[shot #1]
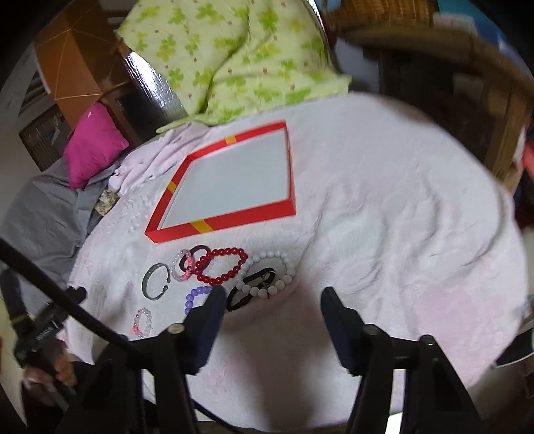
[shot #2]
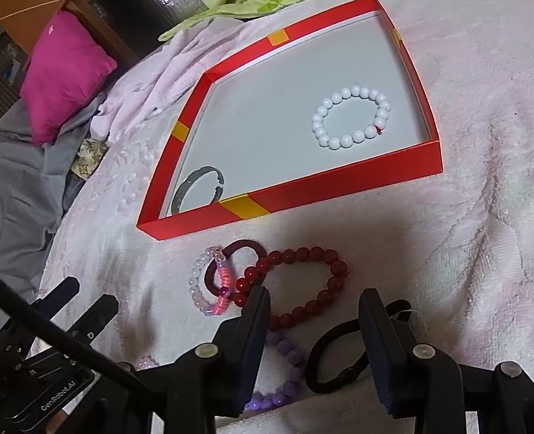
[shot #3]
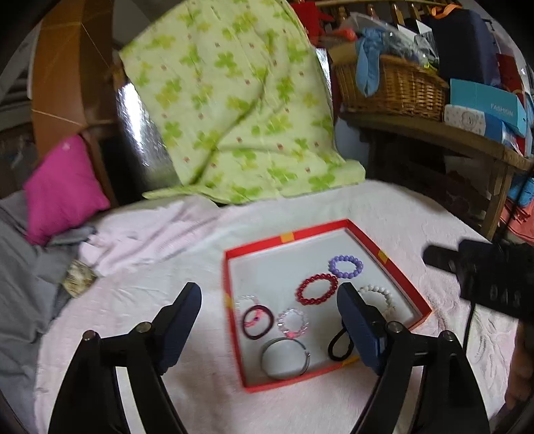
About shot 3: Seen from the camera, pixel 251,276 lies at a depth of 36.0 centimetres.
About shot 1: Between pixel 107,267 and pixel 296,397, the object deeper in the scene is pixel 107,267.
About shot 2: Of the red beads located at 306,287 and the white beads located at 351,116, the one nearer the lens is the red beads.
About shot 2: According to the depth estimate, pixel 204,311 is 21.0 centimetres from the camera.
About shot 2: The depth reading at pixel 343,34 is 29.7 centimetres.
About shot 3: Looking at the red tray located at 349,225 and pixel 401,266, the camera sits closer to pixel 401,266.
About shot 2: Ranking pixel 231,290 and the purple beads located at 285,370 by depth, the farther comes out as pixel 231,290.
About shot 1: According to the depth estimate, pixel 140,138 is 87.2 centimetres from the camera.
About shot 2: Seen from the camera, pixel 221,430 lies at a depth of 14.8 centimetres.
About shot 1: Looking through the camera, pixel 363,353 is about 6.7 centimetres away.
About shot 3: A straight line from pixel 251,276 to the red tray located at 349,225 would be 23.0 centimetres long.
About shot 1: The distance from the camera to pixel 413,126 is 33.3 centimetres.
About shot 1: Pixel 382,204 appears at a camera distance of 24.1 centimetres.
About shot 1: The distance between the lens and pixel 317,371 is 15.5 centimetres.
